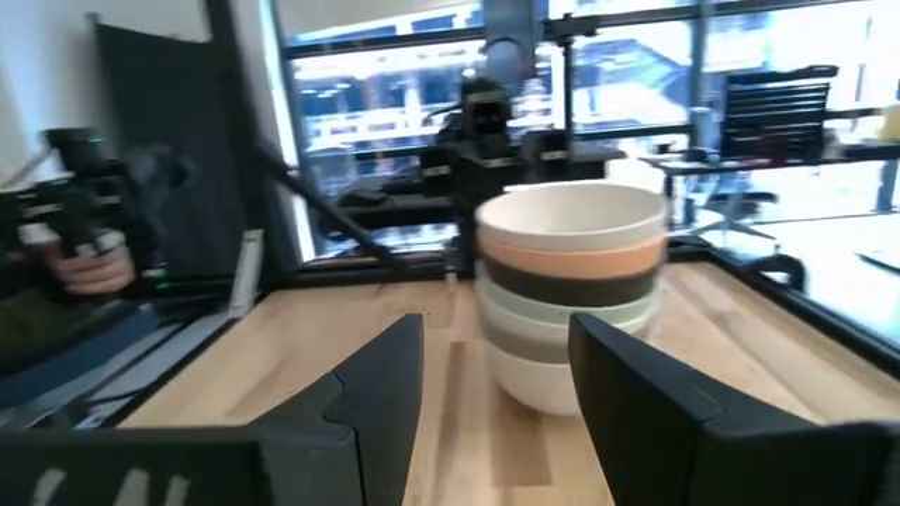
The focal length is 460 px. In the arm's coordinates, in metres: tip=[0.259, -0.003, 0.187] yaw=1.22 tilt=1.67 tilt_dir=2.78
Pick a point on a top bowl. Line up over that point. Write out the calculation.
Top bowl: at (577, 217)
Spot straight below the gripper: below the image
Error right in the image ≈ 0.099 m
Error up in the image ≈ 0.320 m
Image right, in the arm's axes = (cos(yaw), sin(yaw)) = (cos(1.22), sin(1.22)) = (0.344, 0.939)
Image up, in the arm's axes = (-sin(yaw), cos(yaw)) = (-0.939, 0.344)
Move = error right × image right + error up × image up = 0.099 × (0.344, 0.939) + 0.320 × (-0.939, 0.344) = (-0.266, 0.203) m
New position = tip + move = (0.259, -0.003) + (-0.266, 0.203) = (-0.007, 0.200) m
Distance to move = √((-0.266)² + 0.203²) = 0.335 m
Lined up to begin with (within 0.02 m)? 0.335 ≥ 0.02, so no
